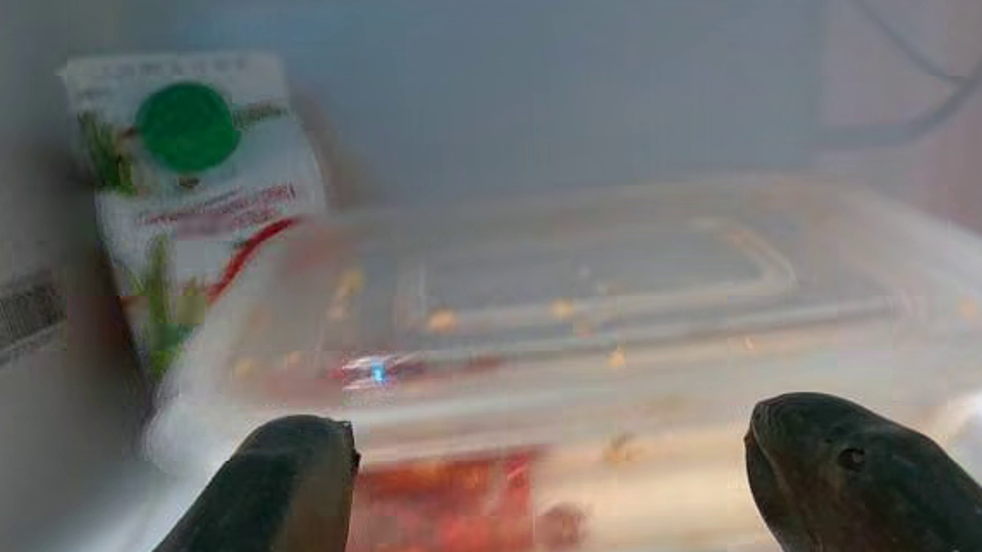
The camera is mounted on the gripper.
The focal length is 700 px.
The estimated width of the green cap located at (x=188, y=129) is 2.7 centimetres.
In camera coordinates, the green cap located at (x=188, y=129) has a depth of 21.5 centimetres.
